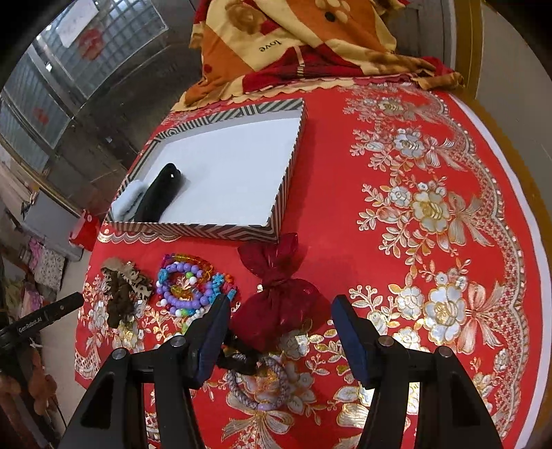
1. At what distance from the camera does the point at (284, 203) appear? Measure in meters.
0.213 m
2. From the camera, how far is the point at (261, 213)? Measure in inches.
9.2 in
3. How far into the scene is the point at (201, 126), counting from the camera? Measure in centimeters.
34.6 cm
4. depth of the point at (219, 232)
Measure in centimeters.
21.1 cm
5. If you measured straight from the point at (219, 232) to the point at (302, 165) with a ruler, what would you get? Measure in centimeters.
13.3 cm
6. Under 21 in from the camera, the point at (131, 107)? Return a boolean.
false
